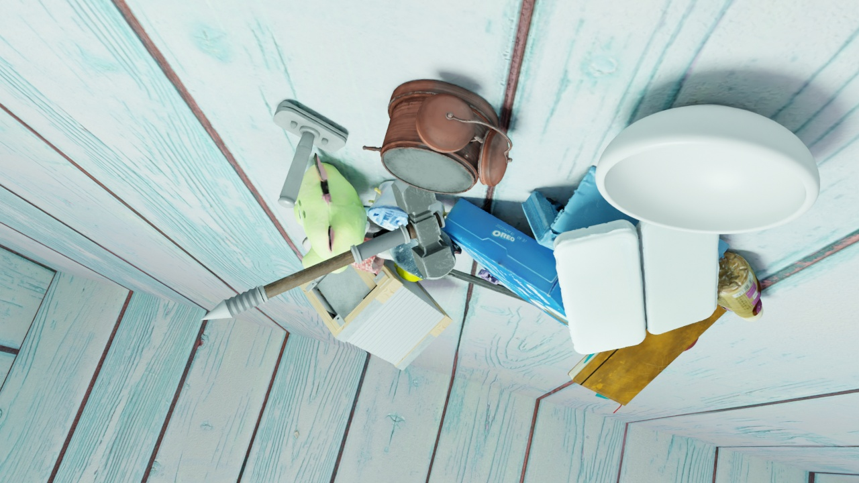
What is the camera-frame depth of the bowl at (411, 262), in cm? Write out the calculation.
Edges: (401, 269), (458, 247)
Real size parallel to the image plane: about 9.6 cm
Size in the image = sqrt((458 - 401)^2 + (269 - 247)^2) = 61 px
Focal length: about 620 px
Depth = focal length * real size / size in the image = 620 * 9.6 / 61 = 97.6 cm
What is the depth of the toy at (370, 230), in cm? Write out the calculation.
Edges: (305, 251), (384, 230)
Real size parallel to the image plane: about 13.5 cm
Size in the image = sqrt((384 - 305)^2 + (251 - 230)^2) = 82 px
Depth = focal length * real size / size in the image = 620 * 13.5 / 82 = 102.1 cm
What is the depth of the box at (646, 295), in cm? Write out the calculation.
Edges: (560, 286), (717, 286)
Real size parallel to the image plane: about 18.4 cm
Size in the image = 717 - 560 = 157 px
Depth = focal length * real size / size in the image = 620 * 18.4 / 157 = 72.7 cm
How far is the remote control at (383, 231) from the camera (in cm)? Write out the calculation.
Edges: (367, 234), (462, 250)
Real size parallel to the image plane: about 16.3 cm
Size in the image = sqrt((462 - 367)^2 + (250 - 234)^2) = 96 px
Depth = focal length * real size / size in the image = 620 * 16.3 / 96 = 105.3 cm
